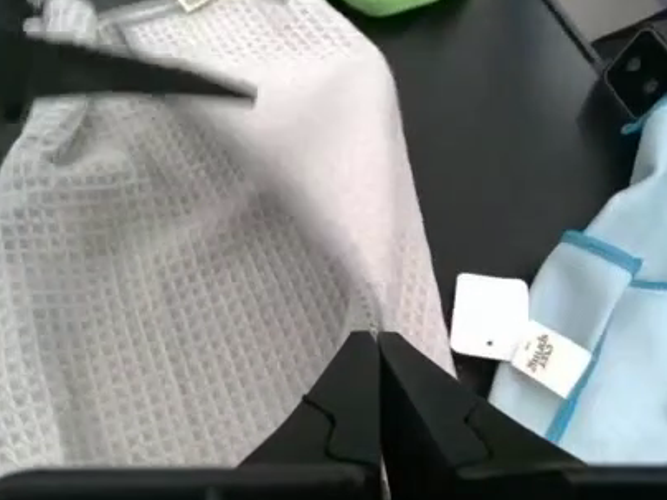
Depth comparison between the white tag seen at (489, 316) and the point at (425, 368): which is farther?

The white tag seen at (489, 316).

